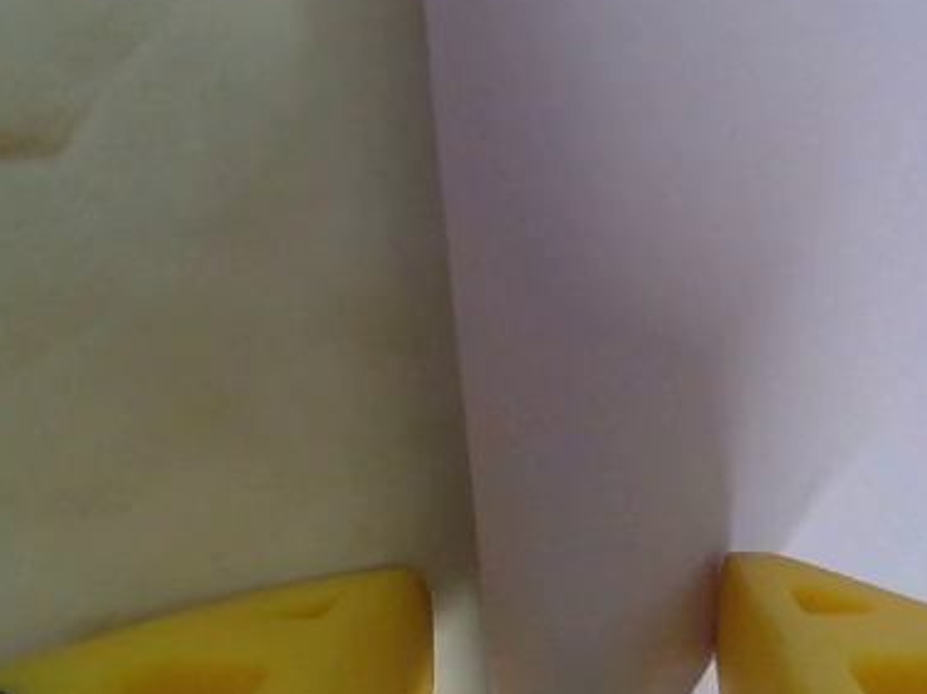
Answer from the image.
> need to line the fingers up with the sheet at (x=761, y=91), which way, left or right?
right
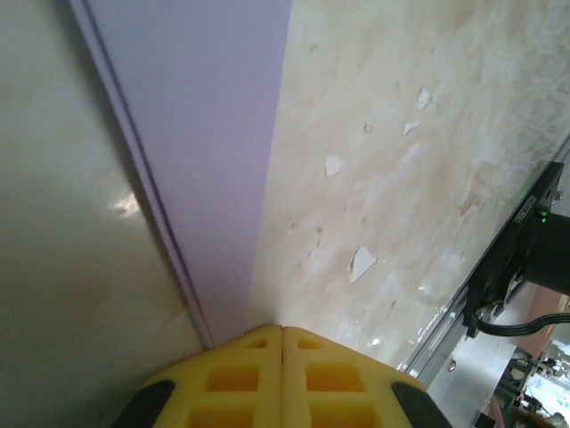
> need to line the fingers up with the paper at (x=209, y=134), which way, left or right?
left
